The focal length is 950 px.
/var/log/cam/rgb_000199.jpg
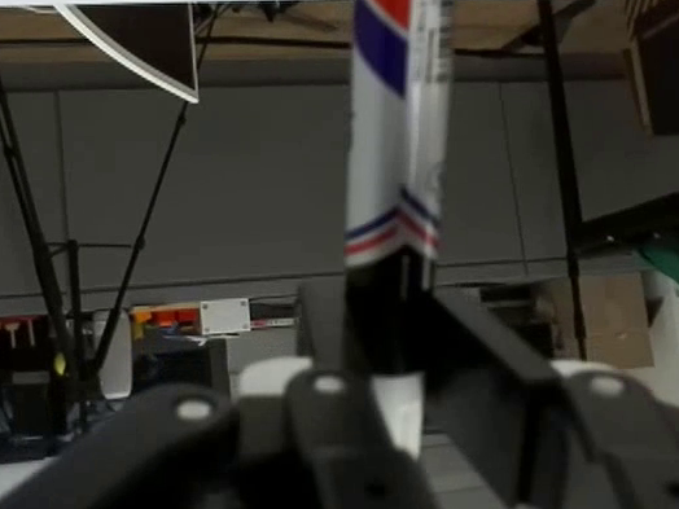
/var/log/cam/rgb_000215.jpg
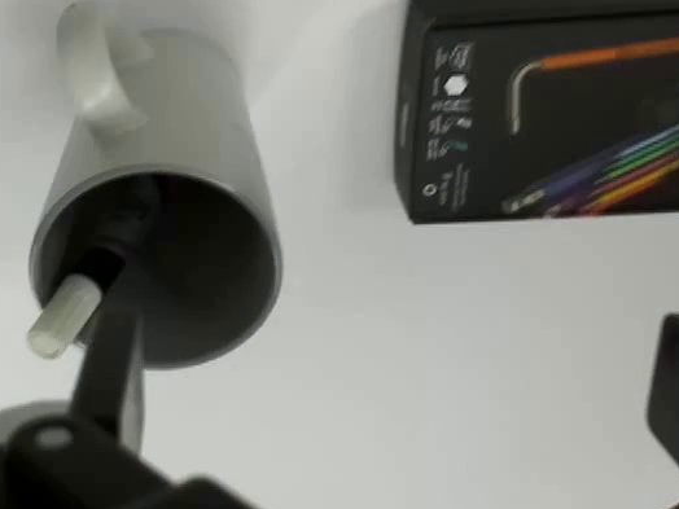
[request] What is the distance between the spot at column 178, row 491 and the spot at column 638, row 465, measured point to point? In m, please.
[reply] 0.53 metres
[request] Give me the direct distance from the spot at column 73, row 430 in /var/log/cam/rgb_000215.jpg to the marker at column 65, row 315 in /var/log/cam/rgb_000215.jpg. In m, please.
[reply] About 0.20 metres, straight-line.
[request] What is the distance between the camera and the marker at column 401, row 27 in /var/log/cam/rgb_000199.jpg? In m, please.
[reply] Looks like 0.14 metres.
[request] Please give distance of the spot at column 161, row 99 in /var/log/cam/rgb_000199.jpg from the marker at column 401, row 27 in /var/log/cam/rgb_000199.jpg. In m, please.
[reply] Just about 2.76 metres.
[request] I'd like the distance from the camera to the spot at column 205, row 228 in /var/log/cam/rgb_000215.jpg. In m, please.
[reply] It's roughly 0.35 metres from the lens.
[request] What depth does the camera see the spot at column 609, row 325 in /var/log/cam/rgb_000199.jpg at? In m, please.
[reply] 3.19 metres.
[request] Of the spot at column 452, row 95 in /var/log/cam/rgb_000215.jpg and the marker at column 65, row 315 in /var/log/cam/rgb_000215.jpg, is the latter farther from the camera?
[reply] No
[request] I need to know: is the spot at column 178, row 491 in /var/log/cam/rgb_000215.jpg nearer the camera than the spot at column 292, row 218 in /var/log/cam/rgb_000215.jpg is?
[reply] Yes
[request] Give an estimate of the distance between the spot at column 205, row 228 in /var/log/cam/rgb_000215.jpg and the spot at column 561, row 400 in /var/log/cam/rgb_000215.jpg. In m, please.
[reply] About 0.27 metres apart.
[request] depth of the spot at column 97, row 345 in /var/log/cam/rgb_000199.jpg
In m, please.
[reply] That's 2.63 metres.
